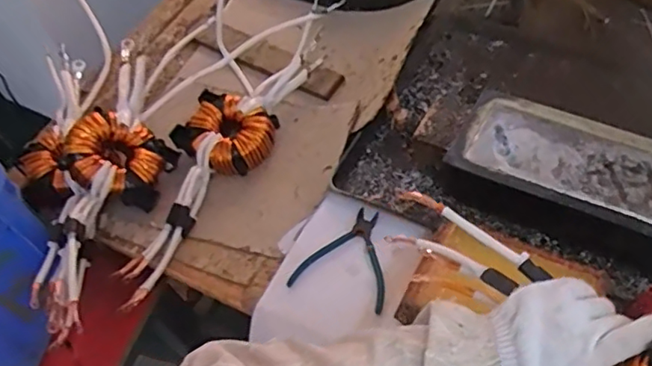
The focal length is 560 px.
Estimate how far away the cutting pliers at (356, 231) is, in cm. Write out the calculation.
Edges: (375, 212), (376, 314)
Real size across the view ~ 13.3 cm
Size in the image = sqrt((376 - 375)**2 + (314 - 212)**2) = 102 px
Distance = focal length * real size / size in the image = 560 * 13.3 / 102 = 73.0 cm
